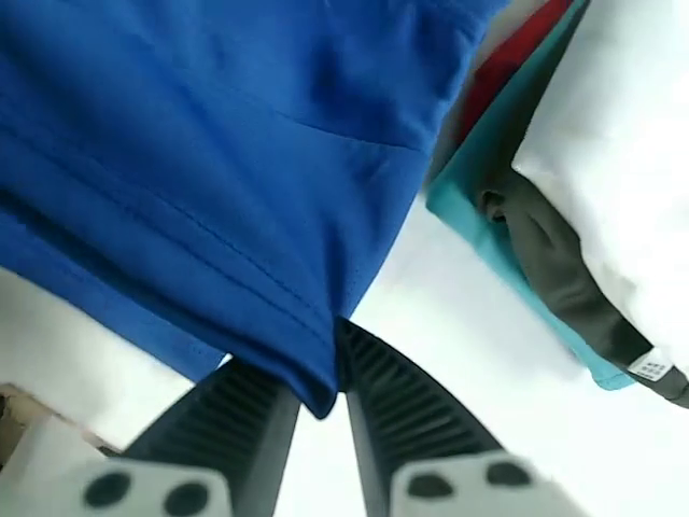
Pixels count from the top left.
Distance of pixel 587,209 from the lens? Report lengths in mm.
approx. 156 mm
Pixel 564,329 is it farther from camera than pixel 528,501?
yep
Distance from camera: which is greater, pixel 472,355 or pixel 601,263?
pixel 472,355
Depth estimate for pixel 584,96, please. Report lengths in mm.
approx. 157 mm
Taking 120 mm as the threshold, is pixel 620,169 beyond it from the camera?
yep
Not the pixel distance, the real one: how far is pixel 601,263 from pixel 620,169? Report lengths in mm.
approx. 32 mm
